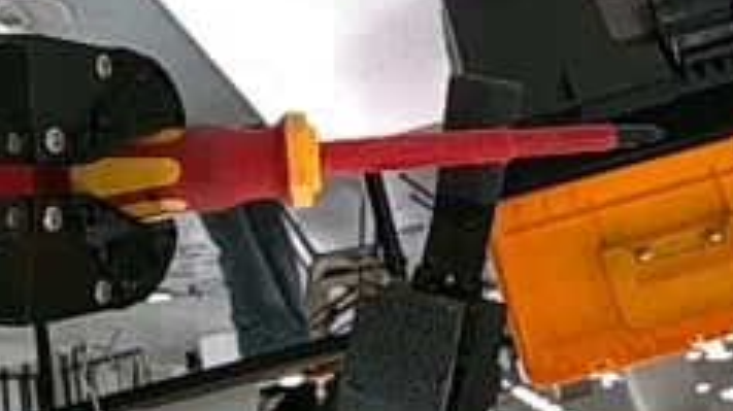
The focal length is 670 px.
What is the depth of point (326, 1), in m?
0.510
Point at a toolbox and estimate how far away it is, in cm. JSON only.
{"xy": [706, 23], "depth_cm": 47.1}
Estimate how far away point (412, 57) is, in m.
0.634
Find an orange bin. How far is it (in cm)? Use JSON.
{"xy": [731, 236], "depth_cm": 63.4}
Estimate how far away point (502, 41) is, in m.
0.496
